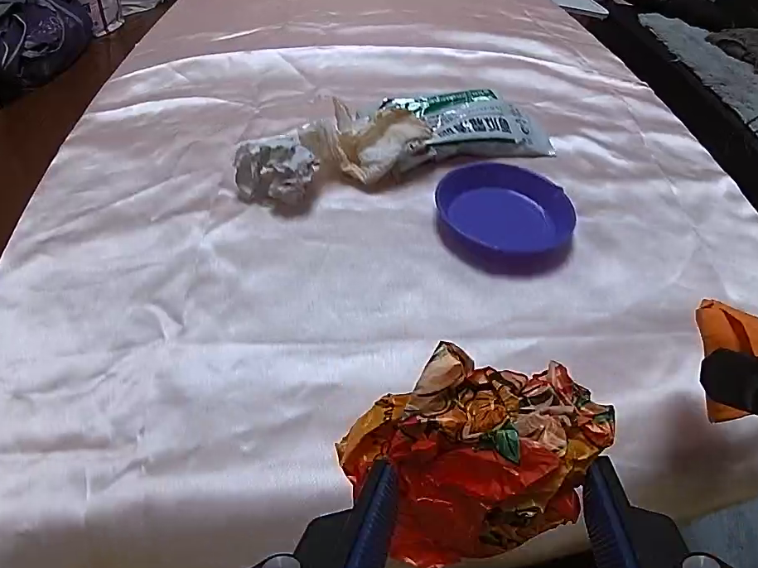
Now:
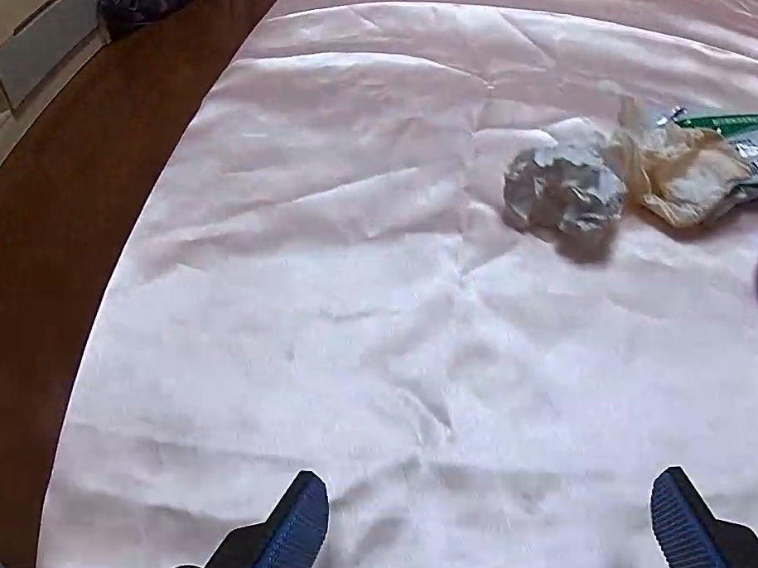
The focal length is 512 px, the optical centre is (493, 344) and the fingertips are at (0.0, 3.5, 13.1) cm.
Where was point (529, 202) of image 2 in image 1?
[251, 181]
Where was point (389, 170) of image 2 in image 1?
[172, 178]
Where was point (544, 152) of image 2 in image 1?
[257, 144]
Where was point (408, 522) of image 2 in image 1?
[147, 384]
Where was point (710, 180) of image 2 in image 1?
[392, 144]
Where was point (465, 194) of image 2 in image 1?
[217, 186]
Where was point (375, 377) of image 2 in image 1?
[142, 303]
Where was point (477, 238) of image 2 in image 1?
[218, 211]
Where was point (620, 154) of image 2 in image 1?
[316, 137]
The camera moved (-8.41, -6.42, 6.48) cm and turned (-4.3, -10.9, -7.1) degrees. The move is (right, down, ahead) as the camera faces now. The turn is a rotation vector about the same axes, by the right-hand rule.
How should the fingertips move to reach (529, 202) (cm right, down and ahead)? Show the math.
Match in image 1: (251, 181)
Lens distortion: too large to triangulate
Depth ≈ 18.9 cm
Right of the camera ≈ 1.4 cm
Down from the camera ≈ -5.4 cm
From the fingertips = (right, down, depth) − fingertips = (1.4, -5.4, 18.9) − (0.0, 3.5, 13.1) = (1.4, -8.9, 5.8) cm
Between the fingers? no
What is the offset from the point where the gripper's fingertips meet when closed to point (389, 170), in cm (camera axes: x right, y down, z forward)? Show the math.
Match in image 1: (172, 178)
Lens distortion: too large to triangulate
Depth ≈ 20.9 cm
Right of the camera ≈ -4.5 cm
Down from the camera ≈ -7.5 cm
From the fingertips = (right, down, depth) − fingertips = (-4.5, -7.5, 20.9) − (0.0, 3.5, 13.1) = (-4.5, -11.0, 7.8) cm
Between the fingers? no
